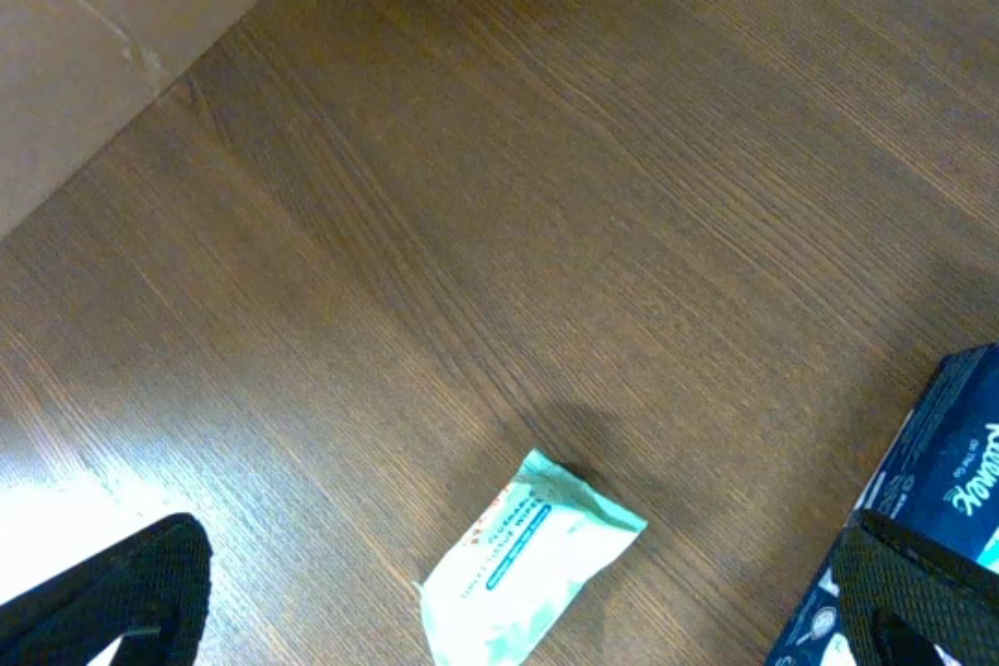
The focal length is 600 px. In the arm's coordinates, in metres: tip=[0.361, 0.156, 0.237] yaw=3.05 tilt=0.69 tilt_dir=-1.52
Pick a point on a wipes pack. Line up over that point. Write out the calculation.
Wipes pack: pixel (550, 533)
Where the gripper would land: (588, 497)
Gap right in the image: about -0.018 m
Gap up in the image: about -0.017 m
Image right, in the arm's axes = (cos(yaw), sin(yaw)) = (cos(3.05), sin(3.05)) = (-0.996, 0.091)
Image up, in the arm's axes = (-sin(yaw), cos(yaw)) = (-0.091, -0.996)
Move = gap right * image right + gap up * image up = -0.018 * (-0.996, 0.091) + (-0.017) * (-0.091, -0.996) = (0.019, 0.015) m
New position = tip + move = (0.361, 0.156) + (0.019, 0.015) = (0.380, 0.171) m
Length of the move = sqrt(0.019^2 + 0.015^2) = 0.024 m
Lined up before moving (within 0.02 m)? 0.024 >= 0.02, so no
